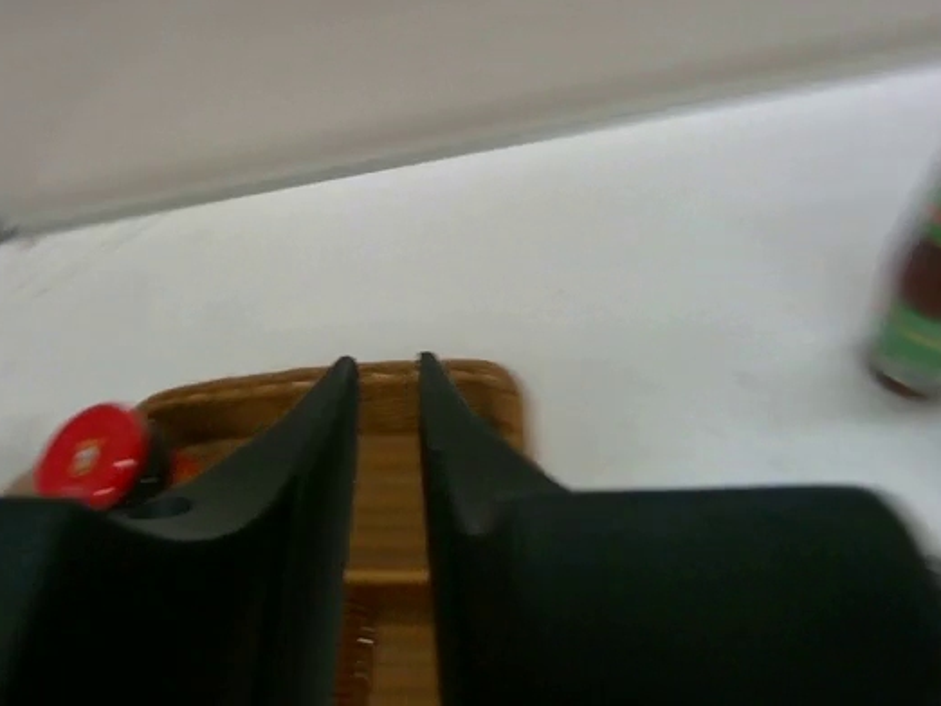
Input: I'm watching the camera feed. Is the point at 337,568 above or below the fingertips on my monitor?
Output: In the photo, the point at 337,568 is below the fingertips.
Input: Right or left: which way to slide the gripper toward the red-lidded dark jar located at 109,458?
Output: To center on the red-lidded dark jar located at 109,458, the arm must translate left.
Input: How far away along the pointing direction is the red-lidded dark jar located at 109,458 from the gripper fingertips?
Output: The forward offset of the red-lidded dark jar located at 109,458 from the gripper's fingertips along the approach axis is 8.8 cm.
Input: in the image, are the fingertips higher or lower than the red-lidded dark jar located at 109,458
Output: The fingertips are higher in the image.
